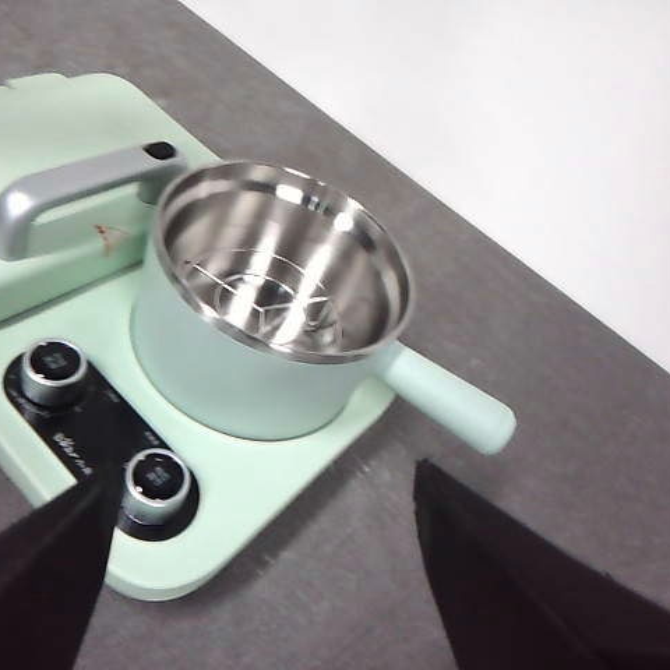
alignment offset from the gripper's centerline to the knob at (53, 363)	left: 11.5 centimeters / down: 6.7 centimeters
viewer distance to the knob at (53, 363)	34.1 centimeters
